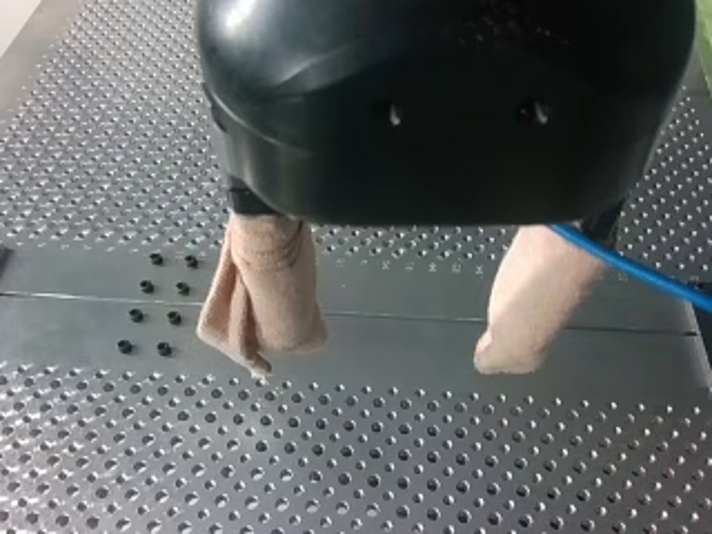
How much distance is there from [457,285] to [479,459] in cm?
13.8

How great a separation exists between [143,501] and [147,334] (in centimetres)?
13.5

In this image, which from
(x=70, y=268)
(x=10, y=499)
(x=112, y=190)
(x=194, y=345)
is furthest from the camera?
(x=112, y=190)

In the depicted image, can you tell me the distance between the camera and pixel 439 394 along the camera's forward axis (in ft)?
1.631

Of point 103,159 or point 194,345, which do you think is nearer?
point 194,345

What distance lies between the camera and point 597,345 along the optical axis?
0.506 metres

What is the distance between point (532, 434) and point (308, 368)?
0.171 m

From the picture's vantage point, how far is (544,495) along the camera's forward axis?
1.452 ft

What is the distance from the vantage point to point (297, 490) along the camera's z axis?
45.7cm

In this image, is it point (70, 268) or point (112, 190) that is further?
point (112, 190)

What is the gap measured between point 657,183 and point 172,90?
1.660ft

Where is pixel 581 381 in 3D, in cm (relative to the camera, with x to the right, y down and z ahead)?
(16.6, 8.5, 49.4)

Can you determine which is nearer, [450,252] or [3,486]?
[3,486]

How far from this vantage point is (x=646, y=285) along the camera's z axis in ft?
1.736

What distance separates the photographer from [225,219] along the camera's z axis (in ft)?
2.008

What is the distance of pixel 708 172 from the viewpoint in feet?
2.125

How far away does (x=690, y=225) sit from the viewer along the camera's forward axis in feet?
1.979

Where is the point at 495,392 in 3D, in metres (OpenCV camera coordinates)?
(0.103, 0.093, 0.497)

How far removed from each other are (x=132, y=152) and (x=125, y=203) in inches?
3.02

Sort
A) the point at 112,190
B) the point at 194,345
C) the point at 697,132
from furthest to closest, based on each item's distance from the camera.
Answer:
the point at 697,132 → the point at 112,190 → the point at 194,345

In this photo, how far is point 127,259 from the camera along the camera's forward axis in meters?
0.579

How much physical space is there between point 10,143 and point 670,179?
2.113 feet

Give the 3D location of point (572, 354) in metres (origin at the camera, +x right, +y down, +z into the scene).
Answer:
(0.163, 0.066, 0.504)
